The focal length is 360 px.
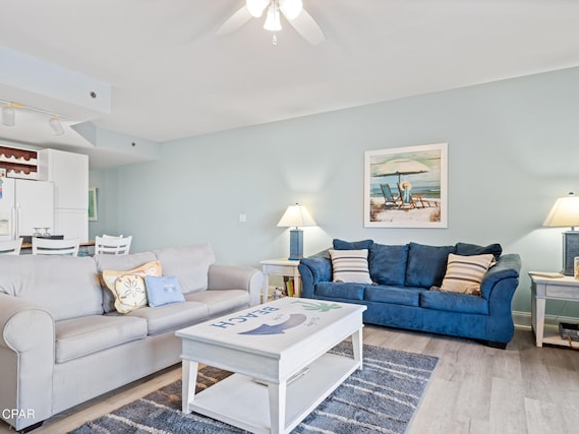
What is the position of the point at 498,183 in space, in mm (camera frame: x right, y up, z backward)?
(2170, 350, -3715)

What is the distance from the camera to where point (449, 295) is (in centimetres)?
316

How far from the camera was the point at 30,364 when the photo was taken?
1.70m

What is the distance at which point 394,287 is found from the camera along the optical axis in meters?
3.62

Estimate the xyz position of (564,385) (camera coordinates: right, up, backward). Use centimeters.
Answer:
(177, -109, -231)

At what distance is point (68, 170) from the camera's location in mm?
5402

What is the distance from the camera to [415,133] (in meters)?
4.14

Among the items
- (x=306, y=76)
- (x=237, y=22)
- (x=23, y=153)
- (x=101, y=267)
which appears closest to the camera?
(x=237, y=22)

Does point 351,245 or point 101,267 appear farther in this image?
point 351,245

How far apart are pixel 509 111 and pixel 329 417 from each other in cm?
344

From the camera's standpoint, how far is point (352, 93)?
13.2 feet

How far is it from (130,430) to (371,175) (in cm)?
353

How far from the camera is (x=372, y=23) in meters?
2.60

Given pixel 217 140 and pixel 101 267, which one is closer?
pixel 101 267

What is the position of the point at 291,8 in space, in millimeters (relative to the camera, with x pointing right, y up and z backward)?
(11, 1179, -2010)

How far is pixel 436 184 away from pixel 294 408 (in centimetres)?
301

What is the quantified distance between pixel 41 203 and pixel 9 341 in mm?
4121

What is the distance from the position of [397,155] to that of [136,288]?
314 cm

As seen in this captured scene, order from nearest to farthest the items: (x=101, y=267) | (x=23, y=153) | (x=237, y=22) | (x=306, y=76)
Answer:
(x=237, y=22)
(x=101, y=267)
(x=306, y=76)
(x=23, y=153)

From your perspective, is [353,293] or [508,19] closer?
[508,19]

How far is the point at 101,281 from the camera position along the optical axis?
2.59 metres

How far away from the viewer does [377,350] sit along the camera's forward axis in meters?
2.90

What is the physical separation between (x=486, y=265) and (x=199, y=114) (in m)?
3.84
